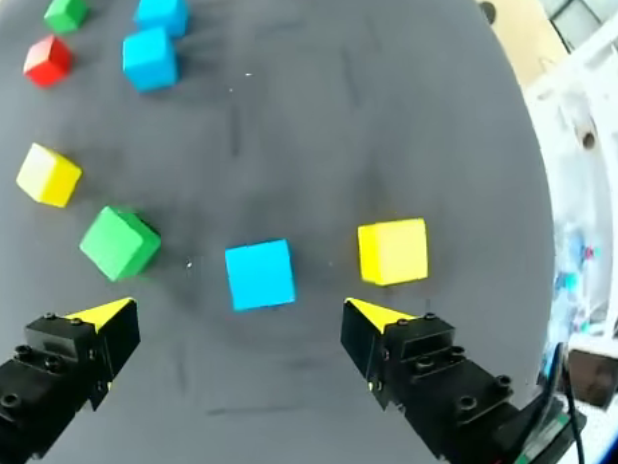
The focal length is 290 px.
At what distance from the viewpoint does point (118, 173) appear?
0.148 m

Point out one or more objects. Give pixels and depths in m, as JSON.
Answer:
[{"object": "table", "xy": [376, 93], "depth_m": 0.180}, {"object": "blue cube", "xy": [262, 274], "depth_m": 0.131}, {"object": "red cube", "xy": [47, 61], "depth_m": 0.111}, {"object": "green cube", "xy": [122, 240], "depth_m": 0.120}, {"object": "yellow cube", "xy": [392, 251], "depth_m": 0.144}]

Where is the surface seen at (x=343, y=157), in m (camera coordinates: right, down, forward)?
(0.023, -0.046, 0.173)

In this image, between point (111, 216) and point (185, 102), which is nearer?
point (111, 216)

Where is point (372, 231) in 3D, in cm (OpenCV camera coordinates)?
(3.4, 0.0, 15.0)

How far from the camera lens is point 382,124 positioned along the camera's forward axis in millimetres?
179

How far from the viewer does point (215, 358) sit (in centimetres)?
15.4

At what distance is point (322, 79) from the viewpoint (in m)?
0.173

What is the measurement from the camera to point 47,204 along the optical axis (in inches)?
5.36

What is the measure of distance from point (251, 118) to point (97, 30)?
174 millimetres

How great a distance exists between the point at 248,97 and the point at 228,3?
97mm

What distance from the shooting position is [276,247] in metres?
0.133

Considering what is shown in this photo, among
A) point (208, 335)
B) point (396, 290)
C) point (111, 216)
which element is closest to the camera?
point (111, 216)

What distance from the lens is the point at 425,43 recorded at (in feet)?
0.631

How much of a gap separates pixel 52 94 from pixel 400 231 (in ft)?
0.893

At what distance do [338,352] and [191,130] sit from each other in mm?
167

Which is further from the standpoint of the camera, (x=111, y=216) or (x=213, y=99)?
(x=213, y=99)

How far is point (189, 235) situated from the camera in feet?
0.508
